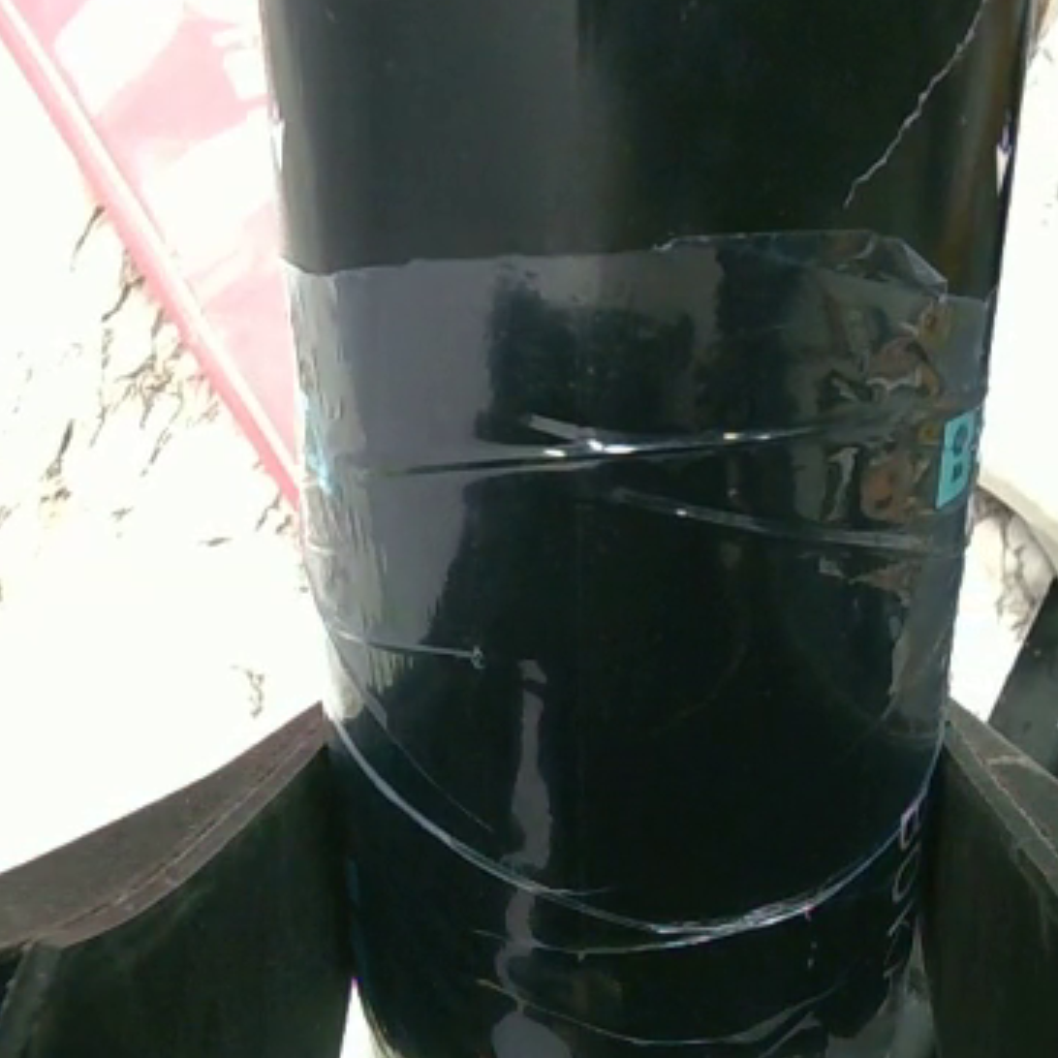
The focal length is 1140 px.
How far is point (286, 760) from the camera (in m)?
0.12
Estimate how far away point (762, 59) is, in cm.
7.4
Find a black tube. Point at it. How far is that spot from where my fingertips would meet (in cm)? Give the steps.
Where the fingertips would meet: pixel (647, 715), depth ≈ 14.9 cm
Black tube: pixel (646, 207), depth ≈ 7.7 cm
Forward = object depth - fingertip depth = 7.7 - 14.9 = -7.2 cm
Right of the fingertips ≈ 0.3 cm
Down from the fingertips ≈ -4.3 cm
Distance = sqrt(forward^2 + right^2 + down^2) = sqrt((-7.2)^2 + 0.3^2 + (-4.3)^2) = 8.4 cm
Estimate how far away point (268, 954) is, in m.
0.11
